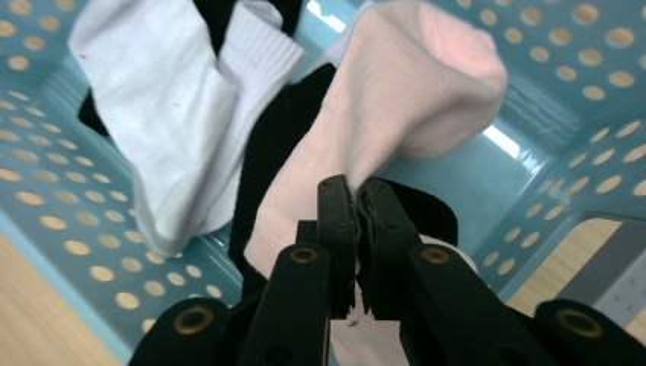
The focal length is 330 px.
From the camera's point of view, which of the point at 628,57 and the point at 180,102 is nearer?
the point at 628,57

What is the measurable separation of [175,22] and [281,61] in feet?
0.252

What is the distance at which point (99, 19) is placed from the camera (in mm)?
198

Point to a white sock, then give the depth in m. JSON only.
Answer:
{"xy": [183, 113], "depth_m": 0.163}

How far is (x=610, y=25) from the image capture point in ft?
0.399

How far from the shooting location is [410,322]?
0.241 ft

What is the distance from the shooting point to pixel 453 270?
65mm

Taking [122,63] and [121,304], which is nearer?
[121,304]

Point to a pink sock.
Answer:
(389, 99)

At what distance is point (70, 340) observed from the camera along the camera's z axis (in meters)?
0.204

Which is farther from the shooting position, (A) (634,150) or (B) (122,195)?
(B) (122,195)

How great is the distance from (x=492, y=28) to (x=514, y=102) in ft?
0.131

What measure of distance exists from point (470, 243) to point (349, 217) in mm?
117

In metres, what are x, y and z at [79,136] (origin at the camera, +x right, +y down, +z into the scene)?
(-0.149, -0.028, 0.203)

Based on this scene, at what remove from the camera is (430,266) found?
0.067 metres

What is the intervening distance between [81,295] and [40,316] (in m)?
0.139

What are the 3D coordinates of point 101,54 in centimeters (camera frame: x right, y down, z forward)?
(-13.5, -7.9, 20.1)

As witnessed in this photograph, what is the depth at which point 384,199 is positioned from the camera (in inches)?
3.60

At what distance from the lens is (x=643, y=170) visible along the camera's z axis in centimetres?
11.2
